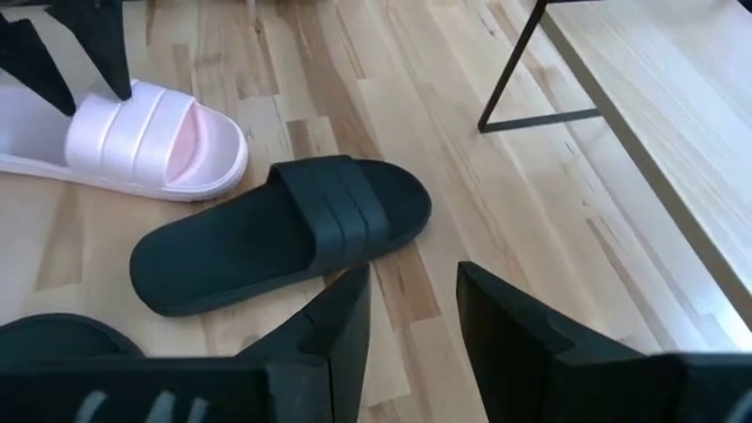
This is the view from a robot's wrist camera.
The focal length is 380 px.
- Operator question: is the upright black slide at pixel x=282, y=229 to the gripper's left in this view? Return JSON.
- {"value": true}
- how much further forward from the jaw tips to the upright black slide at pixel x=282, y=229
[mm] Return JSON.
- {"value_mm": 184}
